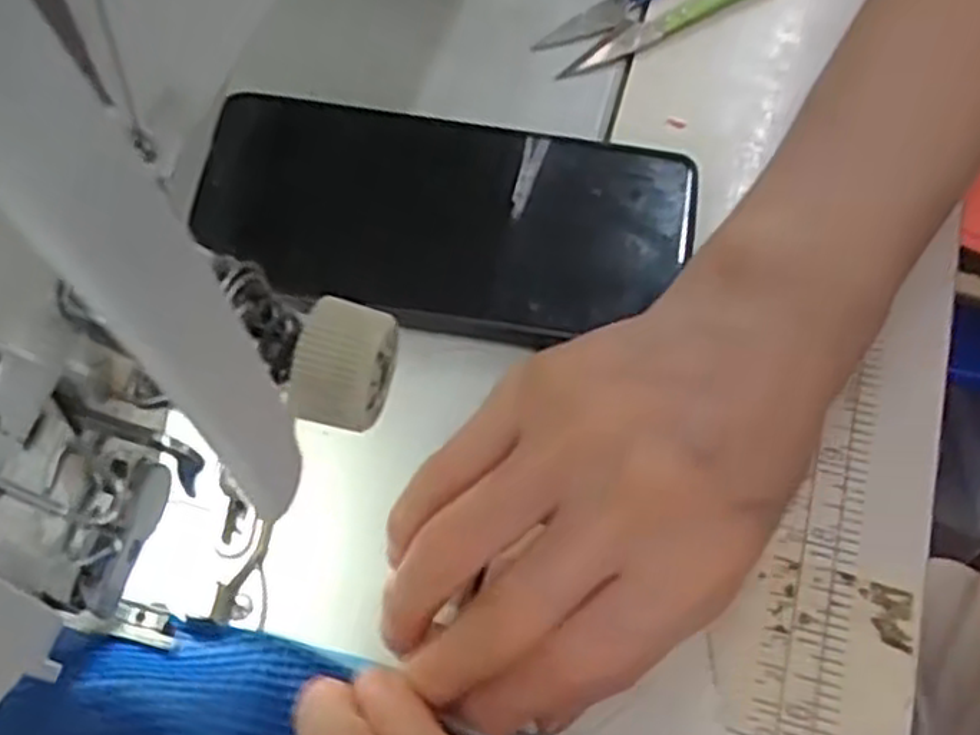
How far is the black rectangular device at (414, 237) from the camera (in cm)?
29.5
